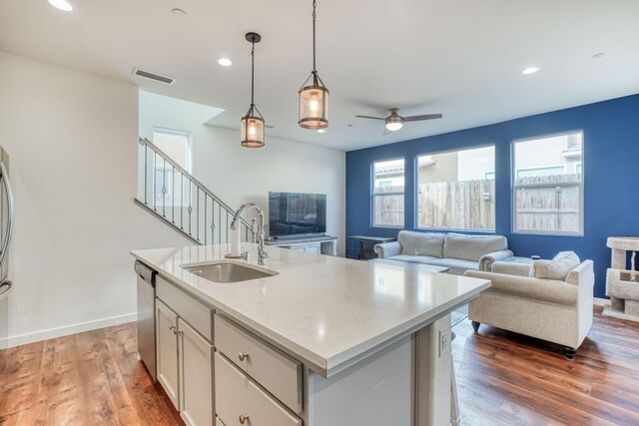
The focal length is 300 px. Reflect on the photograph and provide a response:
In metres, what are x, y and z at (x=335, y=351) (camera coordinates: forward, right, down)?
(0.78, 0.04, 0.36)

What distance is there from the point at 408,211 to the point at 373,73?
147 inches

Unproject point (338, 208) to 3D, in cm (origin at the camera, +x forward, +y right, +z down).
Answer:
(750, 48, -12)

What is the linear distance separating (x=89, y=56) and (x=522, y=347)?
4.93m

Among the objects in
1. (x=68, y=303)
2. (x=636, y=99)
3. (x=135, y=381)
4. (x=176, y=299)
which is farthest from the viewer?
(x=636, y=99)

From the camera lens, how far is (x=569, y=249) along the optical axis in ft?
14.4

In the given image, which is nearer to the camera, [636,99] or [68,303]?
[68,303]

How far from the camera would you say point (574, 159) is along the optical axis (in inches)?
176

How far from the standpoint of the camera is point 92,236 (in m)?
3.28

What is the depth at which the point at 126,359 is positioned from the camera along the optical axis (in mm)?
2596

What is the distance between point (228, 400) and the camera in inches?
48.8

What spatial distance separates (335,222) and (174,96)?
4540 millimetres

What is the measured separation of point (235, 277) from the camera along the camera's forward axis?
7.16 ft

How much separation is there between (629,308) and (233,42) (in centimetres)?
516

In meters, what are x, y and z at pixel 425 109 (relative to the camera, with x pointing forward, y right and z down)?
(4.40, 1.55, -1.52)

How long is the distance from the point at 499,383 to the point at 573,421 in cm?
45

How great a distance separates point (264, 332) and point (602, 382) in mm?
2742

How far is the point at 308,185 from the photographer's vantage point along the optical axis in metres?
6.73

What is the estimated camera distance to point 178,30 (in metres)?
2.45

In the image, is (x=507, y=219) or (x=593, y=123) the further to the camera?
(x=507, y=219)

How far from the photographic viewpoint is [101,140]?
3332 mm

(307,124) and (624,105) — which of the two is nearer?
(307,124)

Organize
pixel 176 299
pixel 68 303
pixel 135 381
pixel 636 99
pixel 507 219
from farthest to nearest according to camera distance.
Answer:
1. pixel 507 219
2. pixel 636 99
3. pixel 68 303
4. pixel 135 381
5. pixel 176 299
